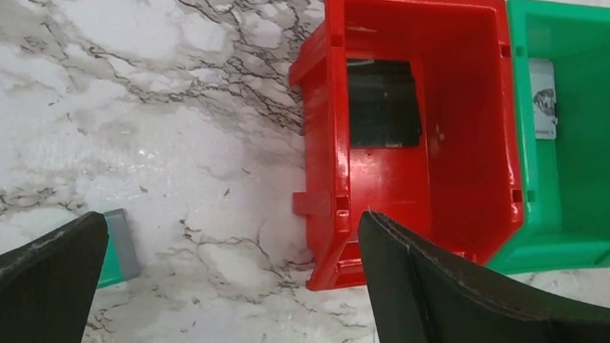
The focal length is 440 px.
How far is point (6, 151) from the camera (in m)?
0.269
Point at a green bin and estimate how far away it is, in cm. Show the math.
Position in the image: (596, 157)
Opposite edges: (580, 266), (599, 7)
Apparent span = √((599 - 580)² + (266 - 7)²) = 260 px
Real span ≈ 18.0 cm
Depth = focal length × real span / apparent span = 440 × 18.0 / 260 = 30.5 cm
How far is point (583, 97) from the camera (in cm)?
33.4
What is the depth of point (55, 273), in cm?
10.9
